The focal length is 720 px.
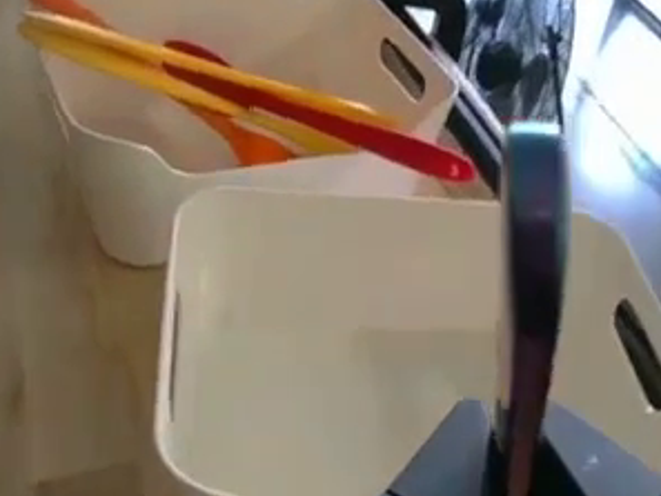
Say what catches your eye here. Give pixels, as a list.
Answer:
- slim dark-purple utensil (530, 281)

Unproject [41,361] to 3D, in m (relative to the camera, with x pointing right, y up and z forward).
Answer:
(-0.123, -0.050, 0.329)

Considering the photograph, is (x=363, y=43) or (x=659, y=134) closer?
(x=363, y=43)

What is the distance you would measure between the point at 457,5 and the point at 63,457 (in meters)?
0.476

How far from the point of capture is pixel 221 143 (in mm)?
458

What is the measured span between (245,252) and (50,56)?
13.7cm

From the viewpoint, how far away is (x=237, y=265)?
0.320 meters

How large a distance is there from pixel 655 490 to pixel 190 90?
35.8 centimetres

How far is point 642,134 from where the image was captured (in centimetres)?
227.8

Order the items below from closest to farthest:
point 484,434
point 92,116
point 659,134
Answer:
point 484,434, point 92,116, point 659,134

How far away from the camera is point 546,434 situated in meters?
0.085

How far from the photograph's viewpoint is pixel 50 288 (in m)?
0.360

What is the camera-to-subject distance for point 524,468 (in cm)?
7.9

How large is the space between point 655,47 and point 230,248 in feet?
9.630

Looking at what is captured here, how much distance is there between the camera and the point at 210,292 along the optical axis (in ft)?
1.058

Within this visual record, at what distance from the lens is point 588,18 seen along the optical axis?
290.1 centimetres

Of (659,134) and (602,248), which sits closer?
(602,248)

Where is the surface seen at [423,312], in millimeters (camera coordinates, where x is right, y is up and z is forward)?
(47, -32, 356)
